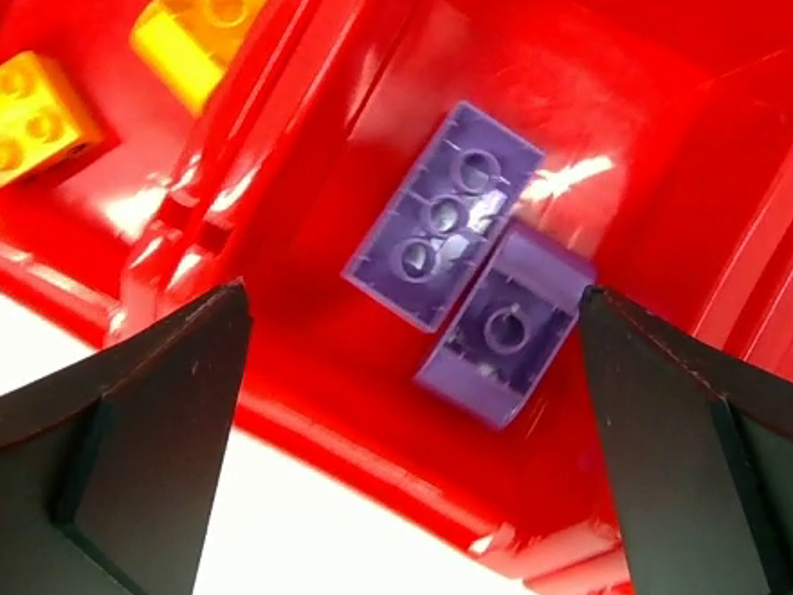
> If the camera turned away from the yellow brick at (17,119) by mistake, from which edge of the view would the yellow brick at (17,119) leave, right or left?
left
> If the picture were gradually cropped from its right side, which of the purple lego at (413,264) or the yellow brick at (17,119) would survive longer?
the yellow brick
